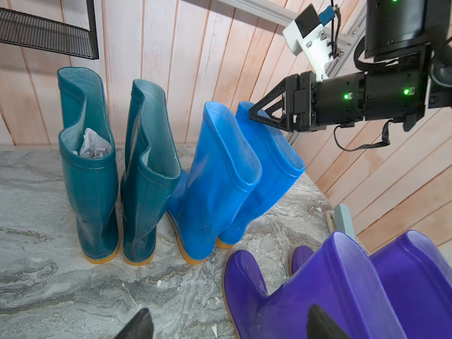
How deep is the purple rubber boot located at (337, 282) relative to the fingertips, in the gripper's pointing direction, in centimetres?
9.2 centimetres
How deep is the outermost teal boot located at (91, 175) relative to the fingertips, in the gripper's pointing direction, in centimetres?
13.7 centimetres
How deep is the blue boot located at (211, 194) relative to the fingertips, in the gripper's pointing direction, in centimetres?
22.0 centimetres
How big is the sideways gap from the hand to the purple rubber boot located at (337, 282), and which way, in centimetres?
10.9 centimetres to the right
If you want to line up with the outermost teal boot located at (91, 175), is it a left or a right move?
left
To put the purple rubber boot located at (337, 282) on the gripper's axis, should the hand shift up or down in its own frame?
down
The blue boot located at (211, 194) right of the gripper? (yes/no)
no
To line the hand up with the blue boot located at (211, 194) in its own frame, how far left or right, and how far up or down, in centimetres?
2.8 centimetres to the left and 5.5 centimetres down
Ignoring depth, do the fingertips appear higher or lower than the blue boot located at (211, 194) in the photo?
lower
